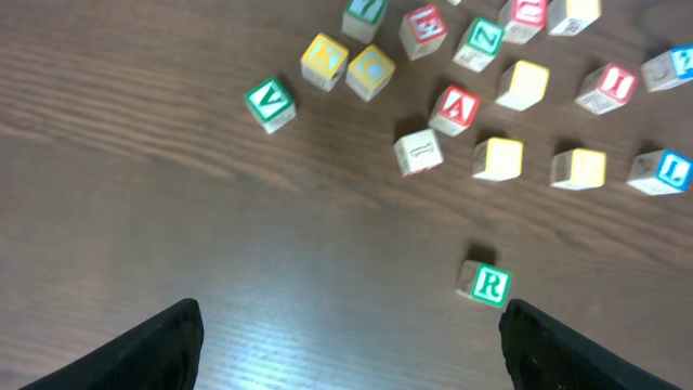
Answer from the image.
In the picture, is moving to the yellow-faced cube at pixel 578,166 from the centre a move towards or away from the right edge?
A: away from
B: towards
B
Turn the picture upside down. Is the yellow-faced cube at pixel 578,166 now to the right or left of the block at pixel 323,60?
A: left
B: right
A
